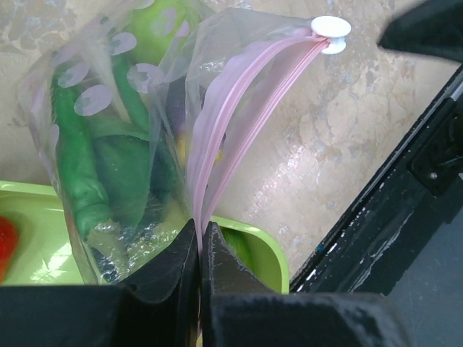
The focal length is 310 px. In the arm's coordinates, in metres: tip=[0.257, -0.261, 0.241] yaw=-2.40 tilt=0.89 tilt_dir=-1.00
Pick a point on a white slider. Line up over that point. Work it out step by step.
White slider: at (331, 27)
Spot straight below the gripper: (204, 226)
Gap right in the picture ≈ 0.040 m
Gap up in the picture ≈ 0.080 m
Picture right, in the arm's axes = (cos(yaw), sin(yaw)) = (cos(-2.40), sin(-2.40)) = (-0.737, -0.675)
Picture up, in the arm's axes = (-sin(yaw), cos(yaw)) = (0.675, -0.737)
Move = gap right × picture right + gap up × picture up = 0.040 × (-0.737, -0.675) + 0.080 × (0.675, -0.737) = (0.025, -0.086) m
Target = tip + move = (0.257, -0.261) + (0.025, -0.086) = (0.282, -0.347) m
Distance to move = √(0.025² + (-0.086)²) = 0.090 m
Lined up before moving (within 0.02 m)? 0.090 ≥ 0.02, so no
